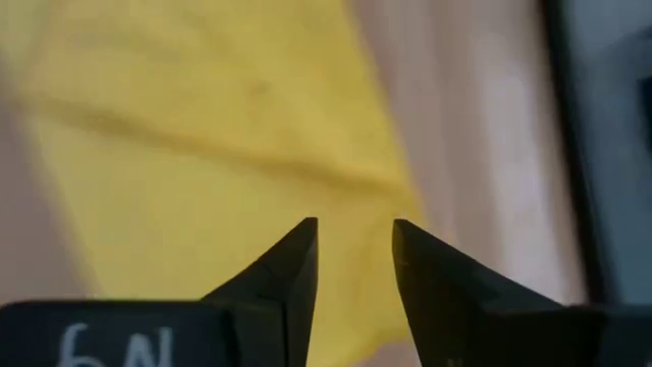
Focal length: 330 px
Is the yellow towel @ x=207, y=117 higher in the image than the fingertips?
yes
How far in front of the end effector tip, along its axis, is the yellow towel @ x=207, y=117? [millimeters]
94
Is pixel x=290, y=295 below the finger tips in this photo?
yes
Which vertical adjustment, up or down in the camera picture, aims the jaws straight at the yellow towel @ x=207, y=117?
up
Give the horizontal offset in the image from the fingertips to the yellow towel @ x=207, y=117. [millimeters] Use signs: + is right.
-79
